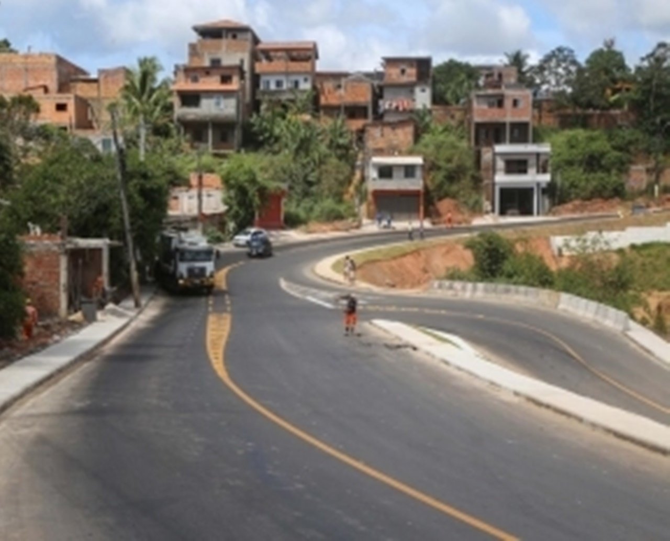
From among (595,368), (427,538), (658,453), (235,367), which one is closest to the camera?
(427,538)

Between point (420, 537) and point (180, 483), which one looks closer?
point (420, 537)

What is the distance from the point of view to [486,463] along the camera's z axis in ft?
49.9

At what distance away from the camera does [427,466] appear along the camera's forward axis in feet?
48.7

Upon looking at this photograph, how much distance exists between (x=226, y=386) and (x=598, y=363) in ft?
57.1

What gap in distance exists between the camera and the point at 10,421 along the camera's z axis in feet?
62.7

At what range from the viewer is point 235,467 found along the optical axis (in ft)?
48.1

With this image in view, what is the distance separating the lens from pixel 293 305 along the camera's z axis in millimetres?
49406

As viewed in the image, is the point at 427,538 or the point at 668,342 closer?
the point at 427,538

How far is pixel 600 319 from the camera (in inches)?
1829

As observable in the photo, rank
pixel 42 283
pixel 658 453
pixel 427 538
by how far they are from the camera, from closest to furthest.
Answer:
pixel 427 538 < pixel 658 453 < pixel 42 283

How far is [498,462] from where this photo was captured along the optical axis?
15297 millimetres

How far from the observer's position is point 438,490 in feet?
43.8

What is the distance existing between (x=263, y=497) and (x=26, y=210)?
41.1 metres

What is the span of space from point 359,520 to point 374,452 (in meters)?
4.14

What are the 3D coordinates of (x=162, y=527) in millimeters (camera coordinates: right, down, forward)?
(-1719, 2557, 11516)

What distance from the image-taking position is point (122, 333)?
38.7 m

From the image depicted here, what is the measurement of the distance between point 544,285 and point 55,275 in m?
29.9

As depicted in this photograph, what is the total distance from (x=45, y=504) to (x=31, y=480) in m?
1.47

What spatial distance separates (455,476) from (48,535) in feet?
17.0

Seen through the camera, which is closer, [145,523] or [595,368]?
[145,523]

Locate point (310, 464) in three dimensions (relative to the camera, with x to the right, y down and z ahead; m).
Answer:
(-0.32, 2.50, 14.90)

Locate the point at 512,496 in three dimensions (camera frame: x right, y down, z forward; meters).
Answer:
(2.02, 2.57, 13.14)
